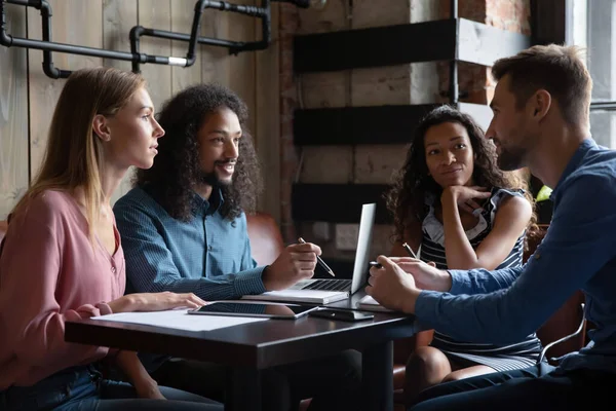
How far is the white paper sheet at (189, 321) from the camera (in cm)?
261.9
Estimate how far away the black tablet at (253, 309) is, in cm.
276.5
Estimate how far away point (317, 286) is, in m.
3.045
